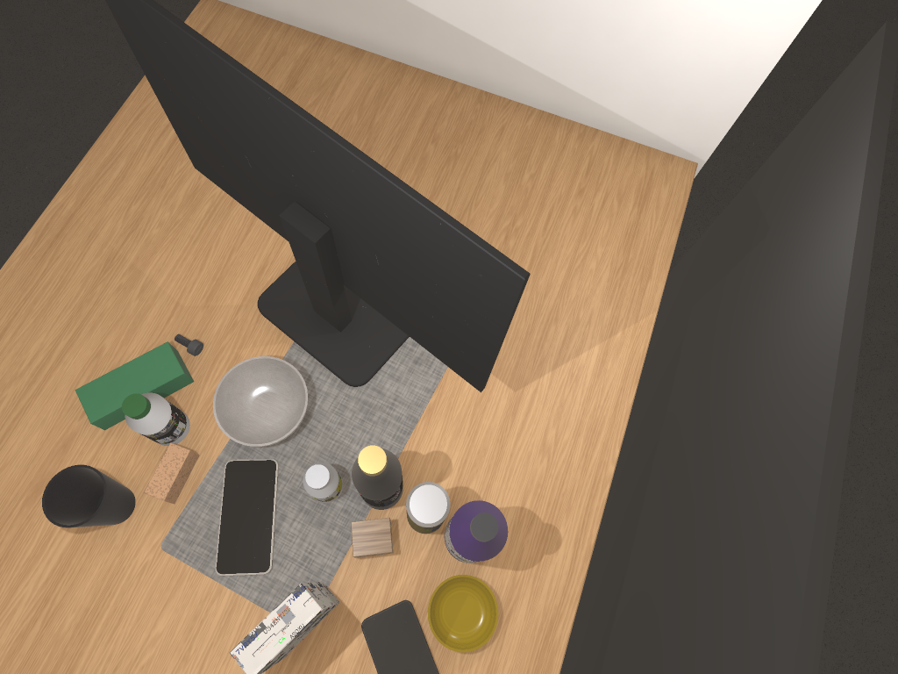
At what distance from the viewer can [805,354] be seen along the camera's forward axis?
686 mm

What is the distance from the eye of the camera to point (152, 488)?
80.6cm

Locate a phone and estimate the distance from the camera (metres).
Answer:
(247,518), 0.830 metres

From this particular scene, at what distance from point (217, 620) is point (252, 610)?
0.147ft

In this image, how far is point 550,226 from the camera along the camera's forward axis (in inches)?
40.72

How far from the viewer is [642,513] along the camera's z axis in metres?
1.026

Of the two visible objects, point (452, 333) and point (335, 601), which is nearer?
point (452, 333)

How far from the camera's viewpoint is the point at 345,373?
909 mm

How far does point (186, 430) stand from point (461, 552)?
1.425 ft

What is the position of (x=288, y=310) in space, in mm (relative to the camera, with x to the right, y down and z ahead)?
(-246, -41, 940)

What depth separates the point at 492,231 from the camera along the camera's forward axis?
1.025 metres

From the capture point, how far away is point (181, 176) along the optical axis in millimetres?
1027

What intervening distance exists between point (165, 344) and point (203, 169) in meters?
0.253

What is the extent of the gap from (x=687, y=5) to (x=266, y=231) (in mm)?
709

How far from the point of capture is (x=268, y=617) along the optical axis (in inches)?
25.11

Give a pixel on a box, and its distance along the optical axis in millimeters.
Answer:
(172,473), 814 millimeters

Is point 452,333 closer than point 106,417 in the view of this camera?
Yes

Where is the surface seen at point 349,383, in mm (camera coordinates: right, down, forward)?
(-147, 69, 905)

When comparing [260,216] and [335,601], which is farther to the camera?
[260,216]
